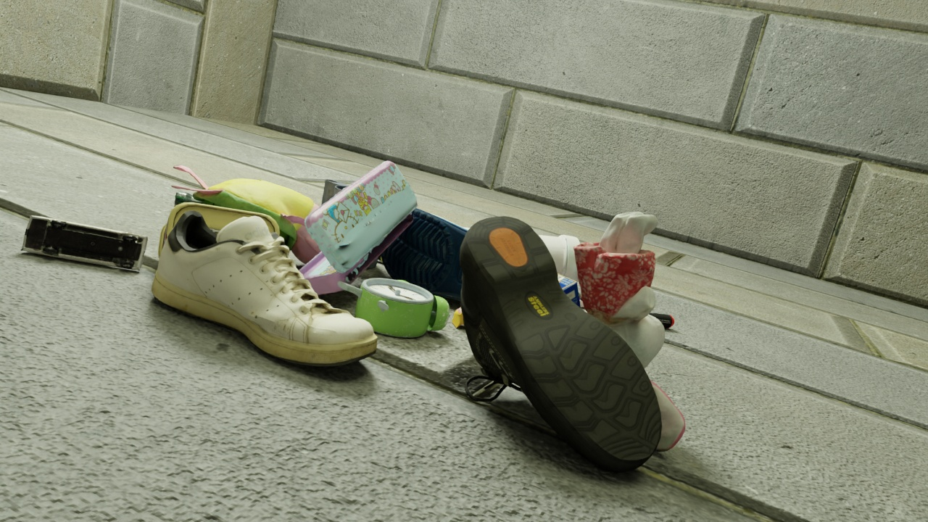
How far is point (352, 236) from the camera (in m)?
0.75
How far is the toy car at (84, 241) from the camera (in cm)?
69.4
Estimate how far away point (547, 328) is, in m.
0.53
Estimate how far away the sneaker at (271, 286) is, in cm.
60.2
